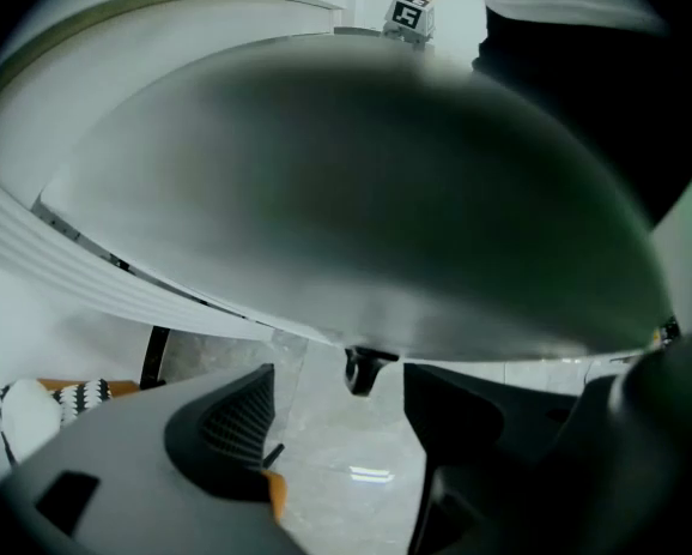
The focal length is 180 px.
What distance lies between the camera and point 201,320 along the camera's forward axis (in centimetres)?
28.5

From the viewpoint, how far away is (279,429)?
0.493 metres

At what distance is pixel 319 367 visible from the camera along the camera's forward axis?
58.3 centimetres

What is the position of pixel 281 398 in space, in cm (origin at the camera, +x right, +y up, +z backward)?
(-22.1, -41.8, -53.4)

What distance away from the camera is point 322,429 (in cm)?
50.5

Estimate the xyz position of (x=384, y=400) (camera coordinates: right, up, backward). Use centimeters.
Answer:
(13.8, -43.7, -55.6)

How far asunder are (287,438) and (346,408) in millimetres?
236

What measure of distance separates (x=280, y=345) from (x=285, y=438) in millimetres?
334

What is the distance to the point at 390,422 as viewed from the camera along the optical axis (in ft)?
1.732

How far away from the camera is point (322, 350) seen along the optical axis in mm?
605

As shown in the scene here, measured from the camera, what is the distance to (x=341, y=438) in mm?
498

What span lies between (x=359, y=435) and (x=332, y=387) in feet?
0.665

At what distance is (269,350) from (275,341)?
4.1 centimetres

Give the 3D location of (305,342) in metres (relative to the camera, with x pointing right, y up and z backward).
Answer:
(-0.142, -0.230, -0.610)

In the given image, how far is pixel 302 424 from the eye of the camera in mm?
506

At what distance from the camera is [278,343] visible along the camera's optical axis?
1.963 feet
